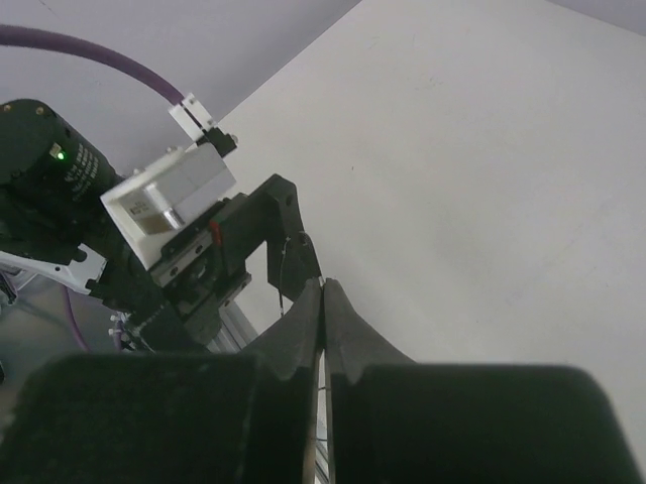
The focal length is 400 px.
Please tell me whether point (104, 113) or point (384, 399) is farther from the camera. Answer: point (104, 113)
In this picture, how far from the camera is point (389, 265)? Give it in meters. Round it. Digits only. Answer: 0.55
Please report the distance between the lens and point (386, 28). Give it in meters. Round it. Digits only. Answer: 0.75
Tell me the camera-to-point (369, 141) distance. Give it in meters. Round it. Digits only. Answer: 0.65
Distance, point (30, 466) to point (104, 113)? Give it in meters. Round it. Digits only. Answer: 0.81
